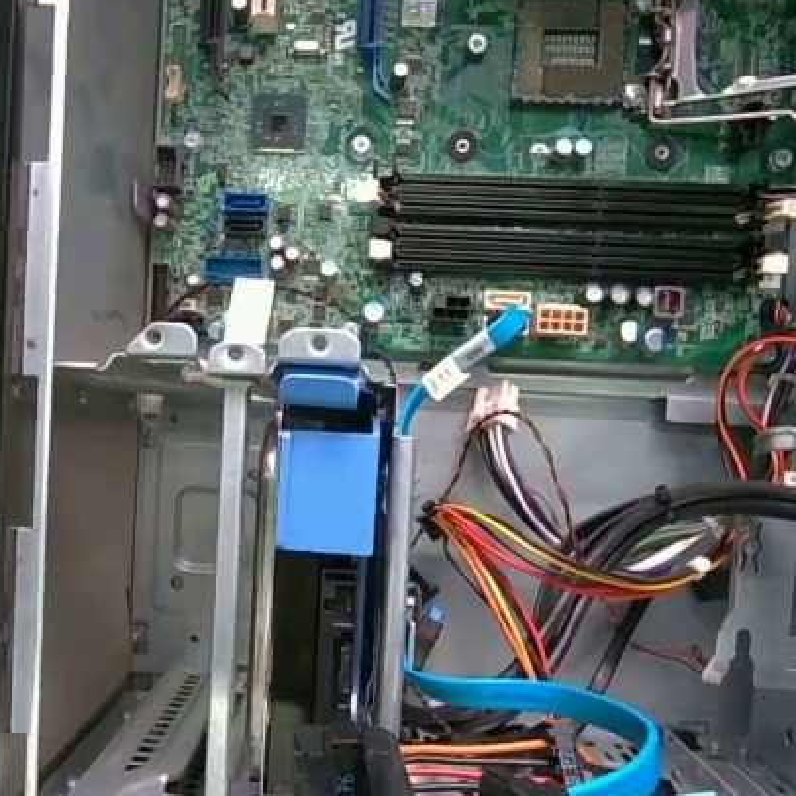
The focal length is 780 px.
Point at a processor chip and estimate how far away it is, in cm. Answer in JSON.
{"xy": [571, 38], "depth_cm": 30.0}
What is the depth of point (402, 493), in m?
0.180
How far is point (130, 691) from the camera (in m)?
0.303
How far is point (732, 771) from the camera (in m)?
0.296
